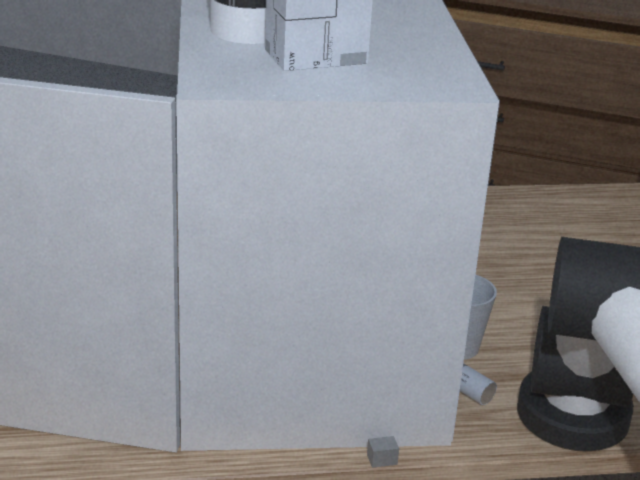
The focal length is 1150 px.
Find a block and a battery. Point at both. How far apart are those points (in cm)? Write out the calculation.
Block: pixel (382, 451), depth ~ 132.3 cm
Battery: pixel (477, 385), depth ~ 143.3 cm
Gap in the image plane ~ 13.9 cm
Depth gap = 143.3 - 132.3 = 11.0 cm
Total distance = sqrt(gap in the image plane**2 + depth gap**2) = sqrt(13.9**2 + 11.0**2) = 17.7 cm
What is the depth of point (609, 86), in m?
2.343
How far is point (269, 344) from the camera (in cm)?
127.8
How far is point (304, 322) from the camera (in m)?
1.267
